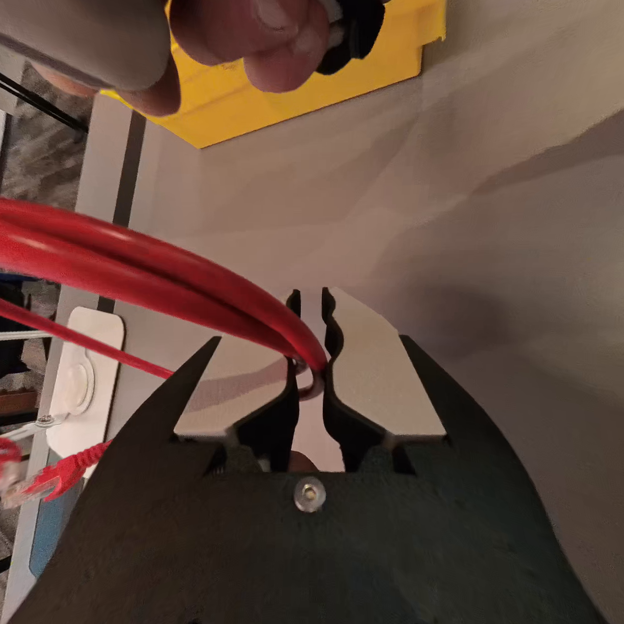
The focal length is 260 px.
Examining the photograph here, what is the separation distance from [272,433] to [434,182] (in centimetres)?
21.4

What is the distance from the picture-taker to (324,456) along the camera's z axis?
0.217 metres

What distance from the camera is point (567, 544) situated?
14.7 cm

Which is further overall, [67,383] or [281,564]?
[67,383]

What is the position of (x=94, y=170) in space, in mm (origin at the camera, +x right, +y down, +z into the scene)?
(-384, -250, 463)

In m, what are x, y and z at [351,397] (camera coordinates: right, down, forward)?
(0.011, 0.023, 0.071)

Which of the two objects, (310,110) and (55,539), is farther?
(55,539)

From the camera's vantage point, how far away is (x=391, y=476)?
0.051m

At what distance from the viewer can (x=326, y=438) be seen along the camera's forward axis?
0.715ft

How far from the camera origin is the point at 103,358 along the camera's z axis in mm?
375

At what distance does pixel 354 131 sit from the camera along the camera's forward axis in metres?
0.238

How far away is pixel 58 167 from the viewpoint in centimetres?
239.0

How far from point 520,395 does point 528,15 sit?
0.264m

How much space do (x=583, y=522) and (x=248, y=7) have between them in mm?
271

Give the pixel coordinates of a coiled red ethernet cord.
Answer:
(135, 266)

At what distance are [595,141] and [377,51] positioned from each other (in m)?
0.160

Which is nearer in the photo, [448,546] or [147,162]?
[448,546]

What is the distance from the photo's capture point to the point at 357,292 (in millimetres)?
221
